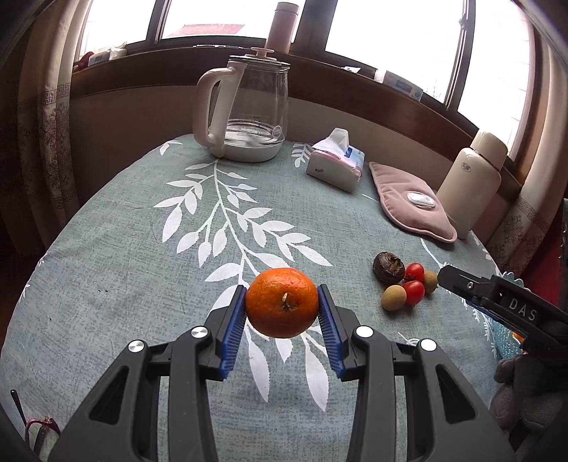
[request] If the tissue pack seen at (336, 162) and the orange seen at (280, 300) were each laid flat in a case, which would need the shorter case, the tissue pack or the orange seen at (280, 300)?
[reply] the orange
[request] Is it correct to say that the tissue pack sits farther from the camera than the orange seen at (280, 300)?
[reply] yes
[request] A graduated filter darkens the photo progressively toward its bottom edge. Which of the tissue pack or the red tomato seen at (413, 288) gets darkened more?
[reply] the red tomato
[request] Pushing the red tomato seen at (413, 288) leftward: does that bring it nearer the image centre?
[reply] yes
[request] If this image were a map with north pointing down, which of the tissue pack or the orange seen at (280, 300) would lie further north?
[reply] the orange
